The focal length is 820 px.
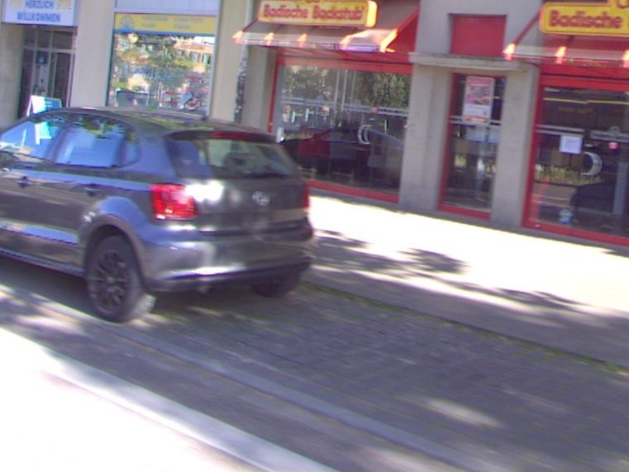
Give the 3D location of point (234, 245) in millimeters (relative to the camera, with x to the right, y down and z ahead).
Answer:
(-543, 64, 6140)

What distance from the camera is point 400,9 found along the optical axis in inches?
531

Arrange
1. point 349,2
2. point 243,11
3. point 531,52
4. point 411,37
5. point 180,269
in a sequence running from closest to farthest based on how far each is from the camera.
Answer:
point 180,269, point 531,52, point 411,37, point 349,2, point 243,11

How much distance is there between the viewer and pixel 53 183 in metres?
6.69

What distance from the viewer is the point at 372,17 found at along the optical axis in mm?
13028

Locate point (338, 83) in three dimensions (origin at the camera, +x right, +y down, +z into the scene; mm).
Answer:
(498, -3059, 17240)

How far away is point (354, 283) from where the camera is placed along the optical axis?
7883 millimetres

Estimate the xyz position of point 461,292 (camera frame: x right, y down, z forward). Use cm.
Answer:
(141, 53, 783)

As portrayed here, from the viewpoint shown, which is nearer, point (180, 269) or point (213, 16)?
point (180, 269)

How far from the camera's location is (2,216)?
7143 millimetres

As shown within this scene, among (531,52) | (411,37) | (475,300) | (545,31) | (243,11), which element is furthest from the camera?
(243,11)

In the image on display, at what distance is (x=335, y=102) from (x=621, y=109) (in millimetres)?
6698

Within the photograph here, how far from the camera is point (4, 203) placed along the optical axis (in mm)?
7101

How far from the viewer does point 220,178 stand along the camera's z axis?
6.26 m

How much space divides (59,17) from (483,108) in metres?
11.9

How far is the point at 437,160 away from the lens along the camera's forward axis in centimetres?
1316

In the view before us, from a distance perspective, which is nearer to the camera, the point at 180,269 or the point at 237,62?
the point at 180,269

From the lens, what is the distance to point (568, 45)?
415 inches

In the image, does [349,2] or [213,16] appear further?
[213,16]

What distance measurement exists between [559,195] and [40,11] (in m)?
13.5

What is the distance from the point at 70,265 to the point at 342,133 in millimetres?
11350

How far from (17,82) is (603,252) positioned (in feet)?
56.8

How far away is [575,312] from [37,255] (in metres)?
4.43
